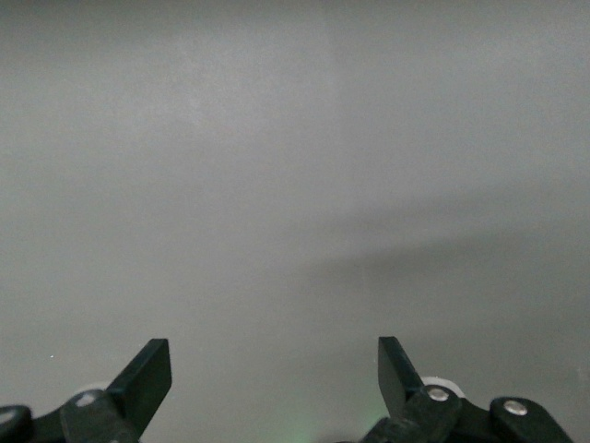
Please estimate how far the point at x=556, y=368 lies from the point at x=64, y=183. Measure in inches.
35.1
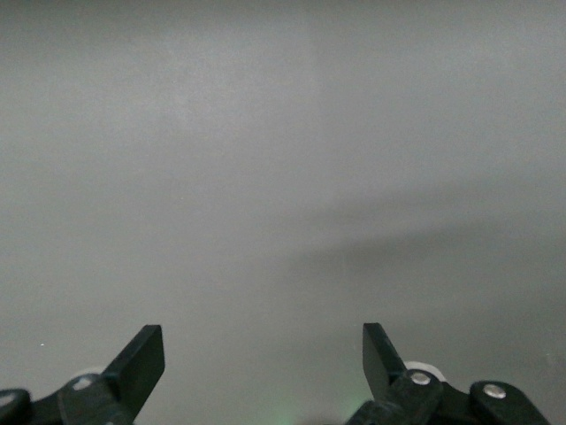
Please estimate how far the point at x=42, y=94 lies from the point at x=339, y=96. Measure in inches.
18.0
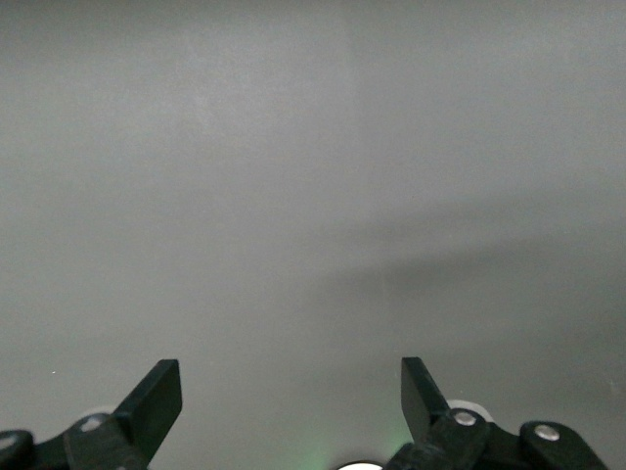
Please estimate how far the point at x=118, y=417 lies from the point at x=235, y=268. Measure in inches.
18.8
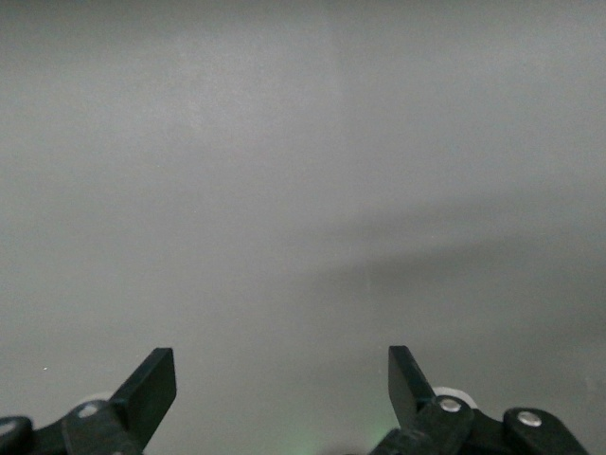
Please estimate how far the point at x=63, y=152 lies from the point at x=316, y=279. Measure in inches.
16.8
